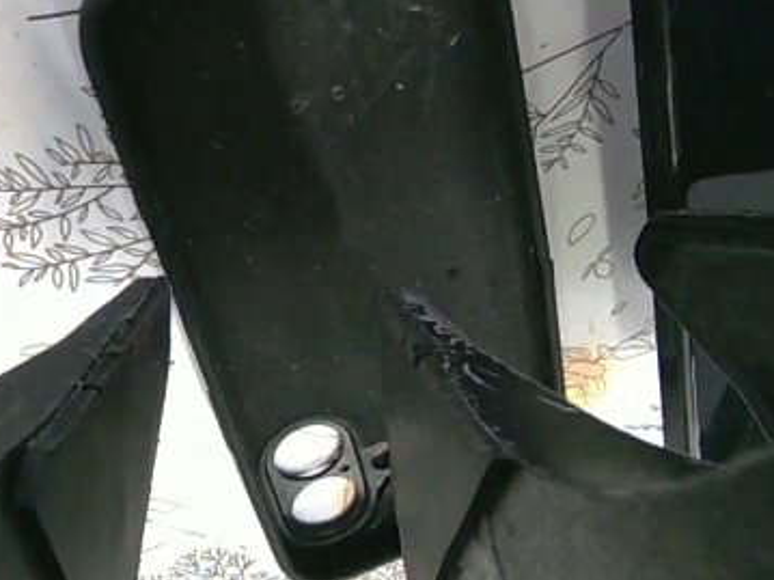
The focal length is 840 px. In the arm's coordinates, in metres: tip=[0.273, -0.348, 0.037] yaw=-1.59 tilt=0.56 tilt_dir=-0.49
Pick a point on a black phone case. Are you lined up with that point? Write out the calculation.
Black phone case: at (305, 63)
Where the gripper would land: (242, 250)
Error right in the image ≈ 0.011 m
Error up in the image ≈ 0.037 m
Image right, in the arm's axes = (cos(yaw), sin(yaw)) = (cos(-1.59), sin(-1.59)) = (-0.019, -1.000)
Image up, in the arm's axes = (-sin(yaw), cos(yaw)) = (1.000, -0.019)
Move = error right × image right + error up × image up = 0.011 × (-0.019, -1.000) + 0.037 × (1.000, -0.019) = (0.037, -0.012) m
Goal = tip + move = (0.273, -0.348) + (0.037, -0.012) = (0.310, -0.360) m
Distance to move = √(0.037² + (-0.012)²) = 0.039 m
Lined up (within 0.02 m)? 0.039 ≥ 0.02, so no
